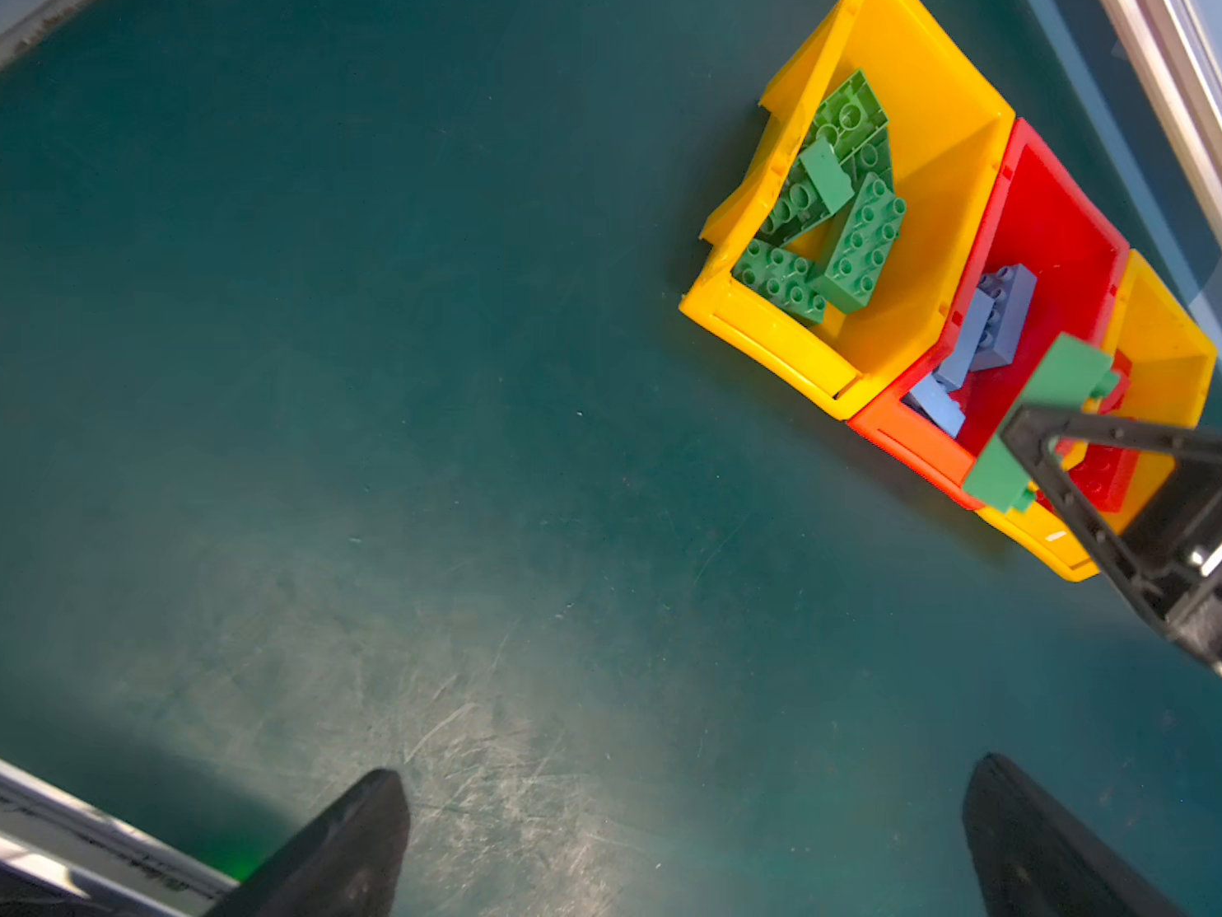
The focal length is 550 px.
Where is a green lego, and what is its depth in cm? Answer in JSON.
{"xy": [866, 228], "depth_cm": 31.5}
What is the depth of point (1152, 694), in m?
0.51
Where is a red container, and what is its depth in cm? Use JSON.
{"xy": [1047, 231], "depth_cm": 36.8}
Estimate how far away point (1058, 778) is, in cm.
45.8
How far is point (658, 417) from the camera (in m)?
0.32
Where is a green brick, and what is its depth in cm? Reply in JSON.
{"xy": [767, 269], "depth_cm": 31.9}
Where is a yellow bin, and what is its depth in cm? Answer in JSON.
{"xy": [949, 115], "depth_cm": 32.4}
